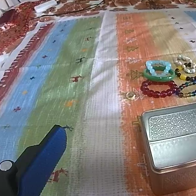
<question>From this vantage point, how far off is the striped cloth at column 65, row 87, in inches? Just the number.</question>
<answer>16.9</answer>
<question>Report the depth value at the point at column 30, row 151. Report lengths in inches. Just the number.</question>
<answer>3.6</answer>
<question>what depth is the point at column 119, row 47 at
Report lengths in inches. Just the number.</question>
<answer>21.7</answer>
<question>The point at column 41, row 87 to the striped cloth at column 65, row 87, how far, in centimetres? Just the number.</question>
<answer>6.6</answer>
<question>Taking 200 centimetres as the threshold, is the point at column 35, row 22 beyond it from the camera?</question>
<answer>No.</answer>
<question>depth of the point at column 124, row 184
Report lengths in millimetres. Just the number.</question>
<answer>233</answer>
